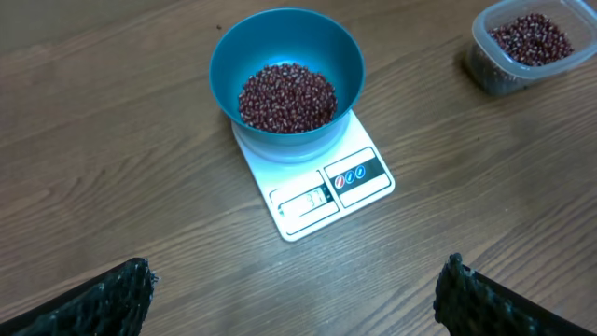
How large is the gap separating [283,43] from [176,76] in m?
0.173

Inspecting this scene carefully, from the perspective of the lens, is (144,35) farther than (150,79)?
Yes

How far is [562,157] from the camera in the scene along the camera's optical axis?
40.0cm

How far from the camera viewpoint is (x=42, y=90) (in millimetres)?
436

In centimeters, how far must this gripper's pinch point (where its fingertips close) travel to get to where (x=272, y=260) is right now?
26.7

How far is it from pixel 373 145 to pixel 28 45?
0.546 meters

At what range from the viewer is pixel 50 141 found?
405 millimetres

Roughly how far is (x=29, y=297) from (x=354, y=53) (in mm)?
452

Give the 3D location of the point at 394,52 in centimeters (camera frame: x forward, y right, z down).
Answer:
(46.4, 14.5, -17.8)

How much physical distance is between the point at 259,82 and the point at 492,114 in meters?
0.326

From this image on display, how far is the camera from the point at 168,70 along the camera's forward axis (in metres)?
0.450

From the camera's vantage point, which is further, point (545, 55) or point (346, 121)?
point (545, 55)

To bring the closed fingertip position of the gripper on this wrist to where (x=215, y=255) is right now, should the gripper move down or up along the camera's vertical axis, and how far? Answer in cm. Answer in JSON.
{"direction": "down", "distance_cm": 6.7}

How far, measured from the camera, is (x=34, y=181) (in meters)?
0.384

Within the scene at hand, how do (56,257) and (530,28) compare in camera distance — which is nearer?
(56,257)

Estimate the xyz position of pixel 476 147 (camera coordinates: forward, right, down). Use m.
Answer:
(0.405, 0.237, -0.028)

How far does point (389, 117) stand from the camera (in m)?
0.421

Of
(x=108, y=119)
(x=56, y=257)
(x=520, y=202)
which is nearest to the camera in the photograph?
(x=56, y=257)

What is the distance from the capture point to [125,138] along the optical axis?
0.407 meters

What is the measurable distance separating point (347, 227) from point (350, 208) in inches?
0.95

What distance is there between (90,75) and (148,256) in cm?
29.3

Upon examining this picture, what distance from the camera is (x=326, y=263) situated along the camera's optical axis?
1.147 ft

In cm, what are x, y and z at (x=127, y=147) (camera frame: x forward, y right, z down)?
(40.3, -23.1, -2.9)

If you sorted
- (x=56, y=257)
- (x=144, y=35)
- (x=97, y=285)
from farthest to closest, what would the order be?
(x=144, y=35) → (x=56, y=257) → (x=97, y=285)

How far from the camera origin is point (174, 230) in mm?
362

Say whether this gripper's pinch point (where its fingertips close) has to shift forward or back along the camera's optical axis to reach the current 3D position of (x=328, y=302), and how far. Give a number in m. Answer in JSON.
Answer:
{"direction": "forward", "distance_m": 0.239}

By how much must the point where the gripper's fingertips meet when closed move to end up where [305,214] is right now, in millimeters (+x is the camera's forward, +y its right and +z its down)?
(258, 8, 19)
